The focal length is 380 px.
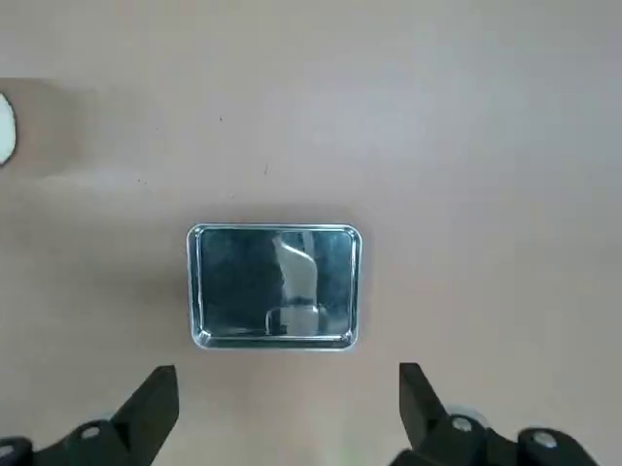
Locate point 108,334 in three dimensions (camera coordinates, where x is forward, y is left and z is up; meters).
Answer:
(0.615, 0.336, -0.165)

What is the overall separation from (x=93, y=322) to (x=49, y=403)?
173 millimetres

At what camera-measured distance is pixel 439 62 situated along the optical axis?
21.17 inches

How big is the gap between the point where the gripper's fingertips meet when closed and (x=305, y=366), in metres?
0.500

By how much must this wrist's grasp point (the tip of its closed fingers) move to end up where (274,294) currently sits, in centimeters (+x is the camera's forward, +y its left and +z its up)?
(44.4, 5.1, -4.1)

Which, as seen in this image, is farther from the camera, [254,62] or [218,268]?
[218,268]

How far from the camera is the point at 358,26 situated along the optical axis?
1.734ft

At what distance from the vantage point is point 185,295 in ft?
1.979

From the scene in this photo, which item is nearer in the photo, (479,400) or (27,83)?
(27,83)

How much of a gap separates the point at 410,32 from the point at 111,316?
63.4 cm

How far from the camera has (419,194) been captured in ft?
1.883

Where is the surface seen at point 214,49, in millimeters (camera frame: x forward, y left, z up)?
(534, 140, 264)

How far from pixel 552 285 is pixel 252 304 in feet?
1.588

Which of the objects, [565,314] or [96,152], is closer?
[96,152]

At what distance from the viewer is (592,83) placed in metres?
0.543

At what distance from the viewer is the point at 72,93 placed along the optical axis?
0.544 meters

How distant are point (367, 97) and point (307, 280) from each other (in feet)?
0.951

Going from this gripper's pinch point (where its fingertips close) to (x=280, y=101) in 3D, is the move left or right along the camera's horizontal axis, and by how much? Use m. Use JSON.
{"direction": "left", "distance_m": 0.038}

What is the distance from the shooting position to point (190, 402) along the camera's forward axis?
63.9cm

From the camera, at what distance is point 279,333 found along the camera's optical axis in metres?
0.613

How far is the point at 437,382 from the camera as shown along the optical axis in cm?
63.3

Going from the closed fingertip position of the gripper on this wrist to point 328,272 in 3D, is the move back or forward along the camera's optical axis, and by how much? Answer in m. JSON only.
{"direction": "forward", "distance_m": 0.438}

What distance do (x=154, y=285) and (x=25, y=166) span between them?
0.855 feet

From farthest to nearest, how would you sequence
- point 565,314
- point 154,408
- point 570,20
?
point 565,314, point 570,20, point 154,408

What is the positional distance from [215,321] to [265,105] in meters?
0.348

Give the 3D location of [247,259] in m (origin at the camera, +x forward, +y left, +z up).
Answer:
(0.588, 0.101, -0.039)

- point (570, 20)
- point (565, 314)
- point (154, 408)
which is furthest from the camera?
point (565, 314)
